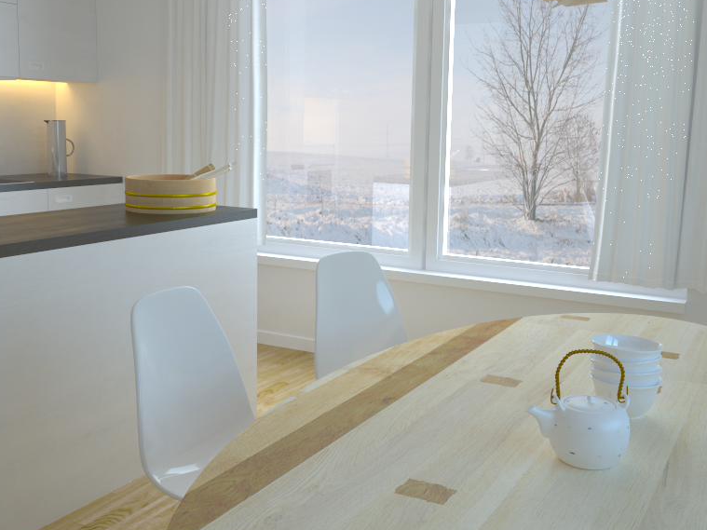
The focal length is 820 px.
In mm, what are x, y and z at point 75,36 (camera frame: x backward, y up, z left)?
(-5172, 1432, 1739)

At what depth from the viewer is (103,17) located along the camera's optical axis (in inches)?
207

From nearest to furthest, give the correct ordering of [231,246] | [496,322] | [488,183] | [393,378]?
1. [393,378]
2. [496,322]
3. [231,246]
4. [488,183]

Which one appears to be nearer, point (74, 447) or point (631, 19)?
point (74, 447)

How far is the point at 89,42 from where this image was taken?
208 inches

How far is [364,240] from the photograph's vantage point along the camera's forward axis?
467cm

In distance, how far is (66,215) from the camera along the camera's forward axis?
325 cm

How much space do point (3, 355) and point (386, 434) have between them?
145 cm

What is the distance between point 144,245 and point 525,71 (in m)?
2.13

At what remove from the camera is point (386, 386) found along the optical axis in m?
1.94

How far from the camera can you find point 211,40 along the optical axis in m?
4.77

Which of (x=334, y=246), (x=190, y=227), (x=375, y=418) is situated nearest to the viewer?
(x=375, y=418)

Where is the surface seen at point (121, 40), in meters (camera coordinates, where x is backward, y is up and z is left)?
(-5.22, 1.42, 1.47)

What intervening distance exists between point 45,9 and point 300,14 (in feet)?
5.16

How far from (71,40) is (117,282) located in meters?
2.80

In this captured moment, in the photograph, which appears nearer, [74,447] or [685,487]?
[685,487]

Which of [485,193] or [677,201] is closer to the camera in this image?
[677,201]

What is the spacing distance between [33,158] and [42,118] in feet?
0.91

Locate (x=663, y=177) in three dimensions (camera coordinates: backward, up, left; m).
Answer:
(-3.64, 0.39, -1.39)

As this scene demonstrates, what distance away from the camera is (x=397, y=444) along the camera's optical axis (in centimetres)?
160

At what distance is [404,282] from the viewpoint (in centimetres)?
449

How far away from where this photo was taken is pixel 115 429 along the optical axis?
9.89 feet

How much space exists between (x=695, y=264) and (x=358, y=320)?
1.75 m
